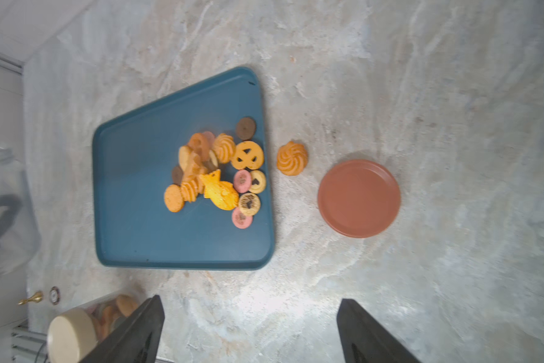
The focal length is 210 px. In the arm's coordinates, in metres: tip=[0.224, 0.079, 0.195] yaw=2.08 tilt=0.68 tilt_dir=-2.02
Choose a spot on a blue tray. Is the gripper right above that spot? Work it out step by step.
Blue tray: at (129, 218)
Where the gripper would land: (312, 244)
Error right in the picture: about -0.337 m
Error up in the picture: about 0.023 m
Picture right, in the arm's axes = (cos(yaw), sin(yaw)) = (cos(2.08), sin(2.08)) = (-0.487, 0.873)
Picture up, in the arm's axes = (-sin(yaw), cos(yaw)) = (-0.873, -0.487)
Move = error right * picture right + error up * picture up = -0.337 * (-0.487, 0.873) + 0.023 * (-0.873, -0.487) = (0.144, -0.305) m
Target = tip + move = (0.224, 0.079) + (0.144, -0.305) = (0.368, -0.226) m
Length of the move = sqrt(0.144^2 + (-0.305)^2) = 0.337 m
Lined up (within 0.02 m)? 0.337 >= 0.02, so no
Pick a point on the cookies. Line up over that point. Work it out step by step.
Cookies: at (242, 181)
Where the gripper would land: (312, 244)
Error right in the picture: about -0.091 m
Error up in the picture: about 0.077 m
Picture right, in the arm's axes = (cos(yaw), sin(yaw)) = (cos(2.08), sin(2.08)) = (-0.487, 0.873)
Picture up, in the arm's axes = (-sin(yaw), cos(yaw)) = (-0.873, -0.487)
Move = error right * picture right + error up * picture up = -0.091 * (-0.487, 0.873) + 0.077 * (-0.873, -0.487) = (-0.023, -0.117) m
Target = tip + move = (0.224, 0.079) + (-0.023, -0.117) = (0.201, -0.038) m
Length of the move = sqrt((-0.023)^2 + (-0.117)^2) = 0.119 m
Lined up to begin with (within 0.02 m)? 0.119 >= 0.02, so no
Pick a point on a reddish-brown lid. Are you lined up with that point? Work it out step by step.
Reddish-brown lid: at (359, 198)
Where the gripper would land: (312, 244)
Error right in the picture: about 0.054 m
Error up in the picture: about 0.054 m
Picture right, in the arm's axes = (cos(yaw), sin(yaw)) = (cos(2.08), sin(2.08)) = (-0.487, 0.873)
Picture up, in the arm's axes = (-sin(yaw), cos(yaw)) = (-0.873, -0.487)
Move = error right * picture right + error up * picture up = 0.054 * (-0.487, 0.873) + 0.054 * (-0.873, -0.487) = (-0.073, 0.021) m
Target = tip + move = (0.224, 0.079) + (-0.073, 0.021) = (0.151, 0.100) m
Length of the move = sqrt((-0.073)^2 + 0.021^2) = 0.076 m
Lined up (within 0.02 m)? 0.076 >= 0.02, so no
